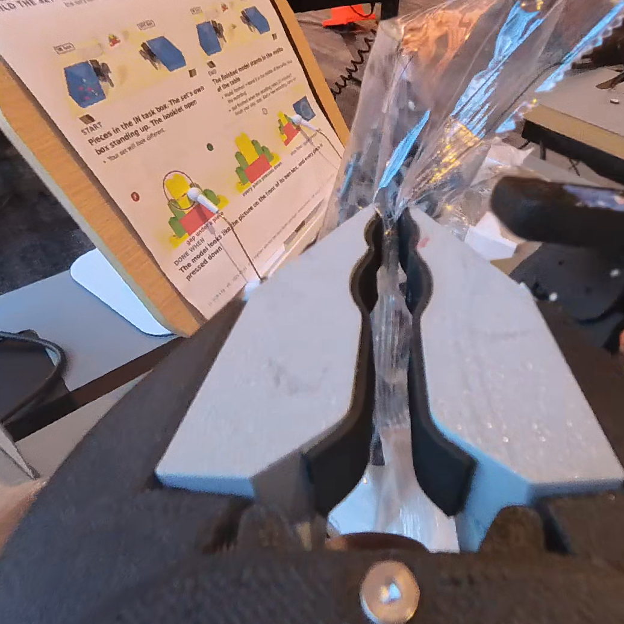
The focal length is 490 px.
Input: i need the depth for the instruction board at x=67, y=28
Reply in plain English.
Output: Measured from the camera, the instruction board at x=67, y=28 is 324 millimetres away.
Input: Give me the depth of pixel x=470, y=71. Reply in plain English.
Output: The distance between the lens and pixel x=470, y=71 is 123 millimetres.
Input: How far is pixel x=423, y=51 to the instruction board at x=67, y=28? Reply in plain English.
Output: Taking depth into account, pixel x=423, y=51 and the instruction board at x=67, y=28 are 293 millimetres apart.
Input: Pixel x=558, y=231 — depth? Reply in plain English.
Output: In camera coordinates, pixel x=558, y=231 has a depth of 241 millimetres.
Input: In the actual world, pixel x=558, y=231 is how far from pixel x=174, y=56? Reply in plain English.
Output: As the crow flies, pixel x=558, y=231 to pixel x=174, y=56 is 319 millimetres.
